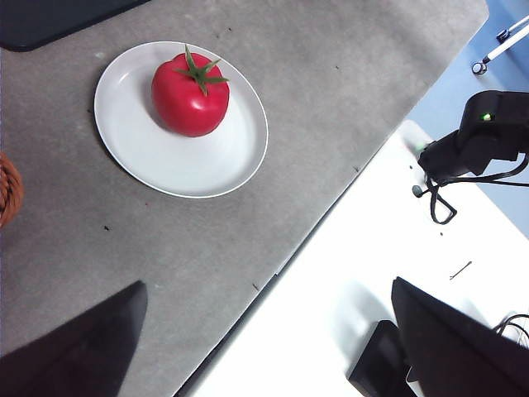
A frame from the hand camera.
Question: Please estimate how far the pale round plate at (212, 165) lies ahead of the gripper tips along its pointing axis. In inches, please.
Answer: Around 11.8 in

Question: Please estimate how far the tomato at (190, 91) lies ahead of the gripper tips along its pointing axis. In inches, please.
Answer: Around 10.7 in

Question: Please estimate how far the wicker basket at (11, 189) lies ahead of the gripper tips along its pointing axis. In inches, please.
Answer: Around 6.2 in

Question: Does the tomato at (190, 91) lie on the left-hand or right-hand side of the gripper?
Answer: Left

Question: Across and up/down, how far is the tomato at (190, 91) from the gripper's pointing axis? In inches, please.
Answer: 3.1 in to the left, 1.6 in up

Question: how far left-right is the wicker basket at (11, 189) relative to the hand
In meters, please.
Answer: 0.191 m to the left

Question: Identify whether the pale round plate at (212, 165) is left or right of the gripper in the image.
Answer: Left

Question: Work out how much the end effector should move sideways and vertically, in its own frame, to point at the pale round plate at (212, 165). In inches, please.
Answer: 2.6 in to the left, 1.6 in down

